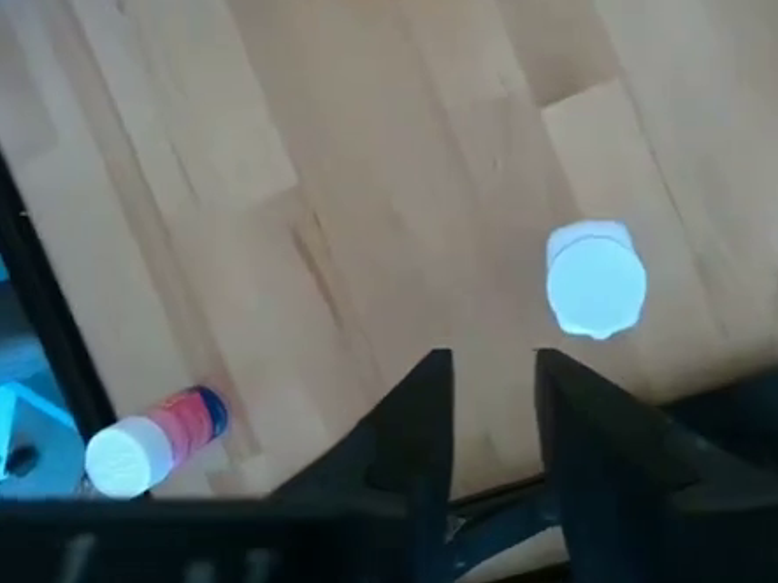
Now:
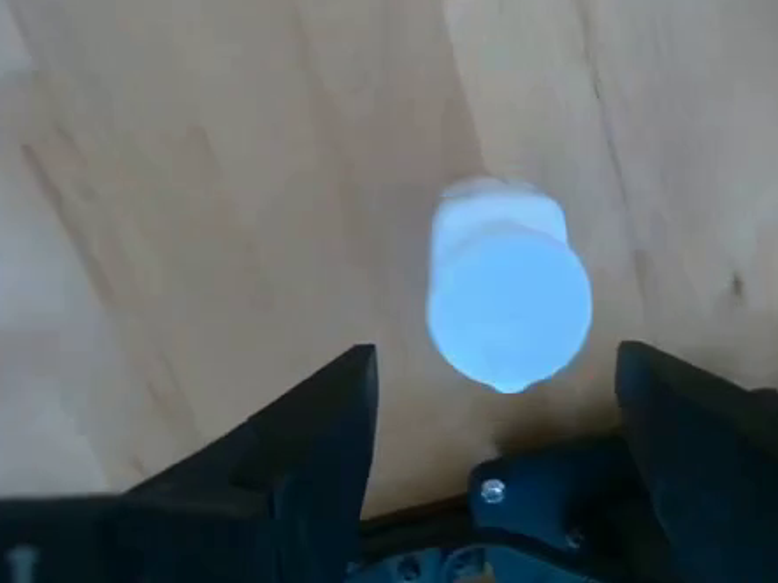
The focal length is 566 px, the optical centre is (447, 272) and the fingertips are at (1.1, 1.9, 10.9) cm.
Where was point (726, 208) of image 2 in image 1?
[762, 225]
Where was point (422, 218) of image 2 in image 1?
[541, 251]
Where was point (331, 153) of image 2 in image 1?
[477, 215]
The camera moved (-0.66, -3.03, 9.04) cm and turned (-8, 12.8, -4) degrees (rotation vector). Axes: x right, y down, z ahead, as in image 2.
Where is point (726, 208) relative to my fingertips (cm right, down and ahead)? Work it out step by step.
In image 1: (762, 225)
Lens distortion: small
Without the rotation = (762, 225) rotated by (8, -12.8, 4) degrees = (621, 168)
Shift in x = 621 - 726 = -105 px
Pixels from centre = 621 - 447 = 174 px
Depth = (focal length * move right - pixels from centre * move ahead) / shift = (566 * (-0.66) - 174 * 9.04) / (-105) = (-373.56 - 1572.96) / (-105) = -1946.52 / (-105) = 18.5 cm
Right of the camera = (x - centre x) * depth / focal length = (726 - 447) * 18.5 / 566 = 9.1 cm
Down from the camera = (y - centre y) * depth / focal length = (208 - 272) * 18.5 / 566 = -2.1 cm
From the fingertips = (right, down, depth) - fingertips = (9.1, -2.1, 18.5) - (1.1, 1.9, 10.9) = (8.0, -4.0, 7.6) cm
Would closing now pinch that exact spot? no
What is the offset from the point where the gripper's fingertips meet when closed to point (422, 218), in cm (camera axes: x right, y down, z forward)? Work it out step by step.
In image 1: (541, 251)
Lens distortion: small
Without the rotation = (541, 251) rotated by (8, -12.8, 4) degrees = (418, 174)
Shift in y = 174 - 218 = -44 px
Pixels from centre = 174 - 272 = -98 px
Depth = (focal length * move down - pixels from centre * move ahead) / shift = (566 * (-3.03) - (-98) * 9.04) / (-44) = (-1714.98 - (-885.92)) / (-44) = -829.06 / (-44) = 18.8 cm
Right of the camera = (x - centre x) * depth / focal length = (422 - 447) * 18.8 / 566 = -0.8 cm
Down from the camera = (y - centre y) * depth / focal length = (218 - 272) * 18.8 / 566 = -1.8 cm
From the fingertips = (right, down, depth) - fingertips = (-0.8, -1.8, 18.8) - (1.1, 1.9, 10.9) = (-1.9, -3.7, 7.9) cm
Would closing now pinch that exact spot? no
